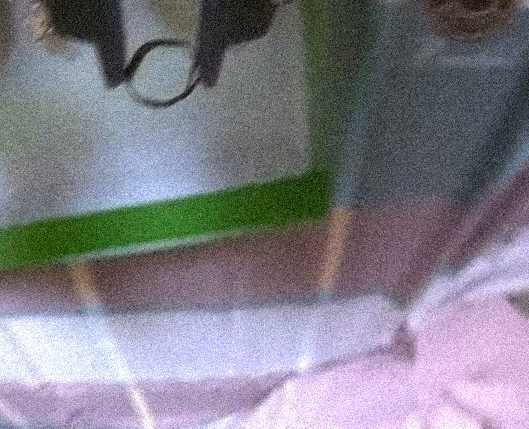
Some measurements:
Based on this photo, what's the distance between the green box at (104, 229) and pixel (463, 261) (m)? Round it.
Looks like 0.29 m.

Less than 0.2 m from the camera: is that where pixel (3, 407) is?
no

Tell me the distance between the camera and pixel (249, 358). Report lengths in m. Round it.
Depth: 0.47 m.

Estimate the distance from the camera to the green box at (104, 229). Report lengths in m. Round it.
Looks like 0.23 m.

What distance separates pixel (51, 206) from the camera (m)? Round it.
Maybe 0.25 m.

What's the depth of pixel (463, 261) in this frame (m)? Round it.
The depth is 0.36 m.

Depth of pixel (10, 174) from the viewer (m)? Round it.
The depth is 0.26 m.

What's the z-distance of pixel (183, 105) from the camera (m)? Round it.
Its depth is about 0.25 m.

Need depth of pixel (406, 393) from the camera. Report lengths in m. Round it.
Estimated at 0.41 m.

